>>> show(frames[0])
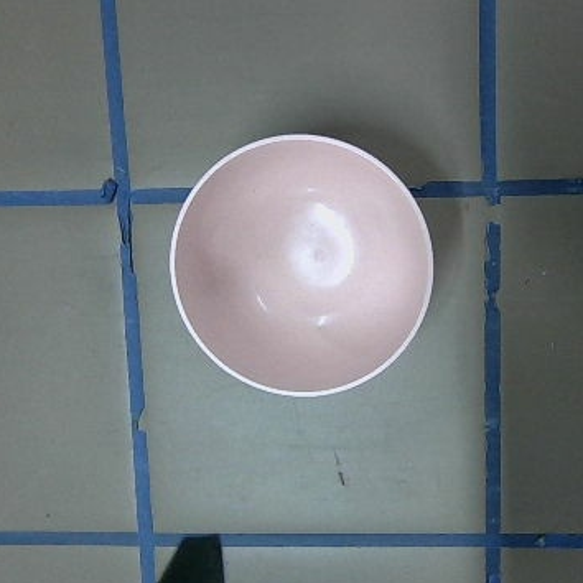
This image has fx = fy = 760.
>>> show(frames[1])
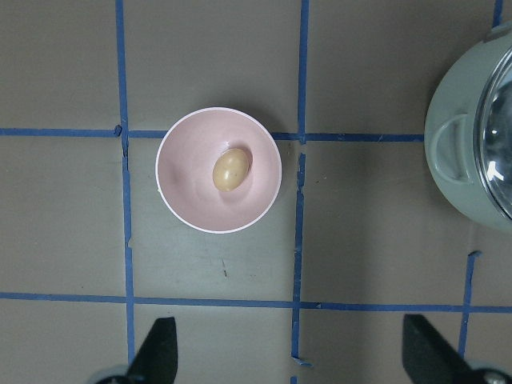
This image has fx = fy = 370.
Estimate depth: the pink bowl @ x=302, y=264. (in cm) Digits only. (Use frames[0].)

48.8

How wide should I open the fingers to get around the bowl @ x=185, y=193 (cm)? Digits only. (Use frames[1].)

15.0

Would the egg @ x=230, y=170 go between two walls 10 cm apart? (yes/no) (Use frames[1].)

yes

